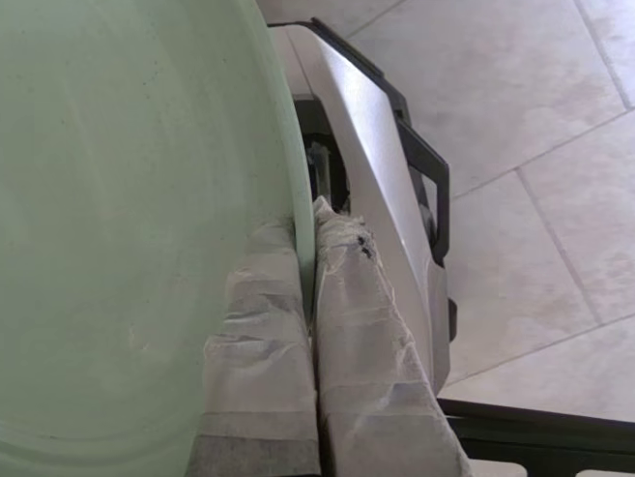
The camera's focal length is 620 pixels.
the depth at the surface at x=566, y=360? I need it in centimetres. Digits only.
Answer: 119.0
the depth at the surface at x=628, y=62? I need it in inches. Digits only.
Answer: 39.2
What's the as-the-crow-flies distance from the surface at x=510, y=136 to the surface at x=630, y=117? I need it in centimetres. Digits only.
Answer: 17.4
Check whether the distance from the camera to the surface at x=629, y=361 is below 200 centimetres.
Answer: yes
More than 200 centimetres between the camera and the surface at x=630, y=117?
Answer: no
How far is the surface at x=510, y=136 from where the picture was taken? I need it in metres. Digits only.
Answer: 1.065
